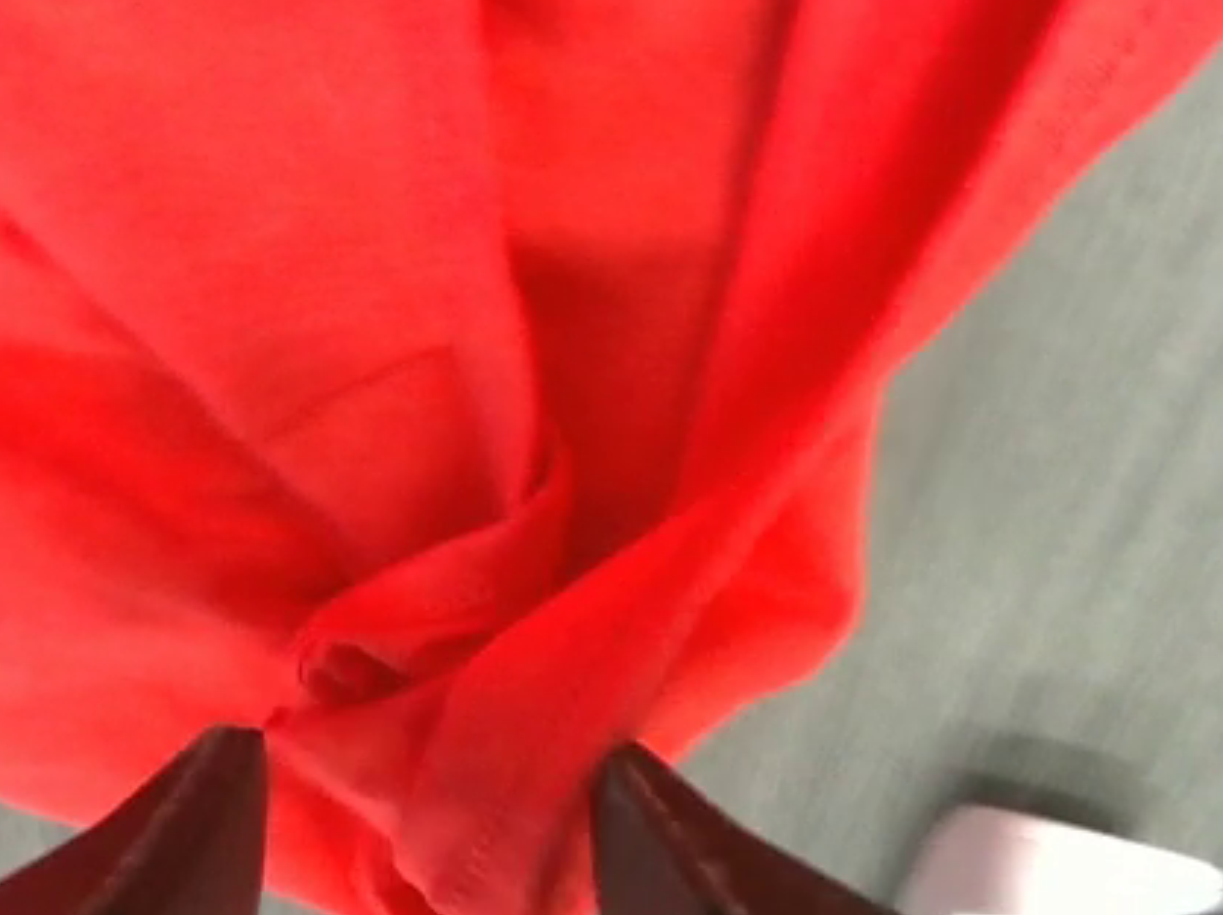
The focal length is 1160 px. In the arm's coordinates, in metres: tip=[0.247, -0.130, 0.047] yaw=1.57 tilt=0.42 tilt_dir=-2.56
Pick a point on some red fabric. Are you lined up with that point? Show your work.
Red fabric: at (86, 332)
Where the gripper would land: (438, 725)
Error right in the image: about -0.053 m
Error up in the image: about 0.045 m
Image right, in the arm's axes = (cos(yaw), sin(yaw)) = (cos(1.57), sin(1.57)) = (0.001, 1.000)
Image up, in the arm's axes = (-sin(yaw), cos(yaw)) = (-1.000, 0.001)
Move = error right * image right + error up * image up = -0.053 * (0.001, 1.000) + 0.045 * (-1.000, 0.001) = (-0.045, -0.053) m
Target = tip + move = (0.247, -0.130) + (-0.045, -0.053) = (0.202, -0.183) m
Length of the move = sqrt((-0.045)^2 + (-0.053)^2) = 0.070 m
Lined up (within 0.02 m)? 0.070 >= 0.02, so no
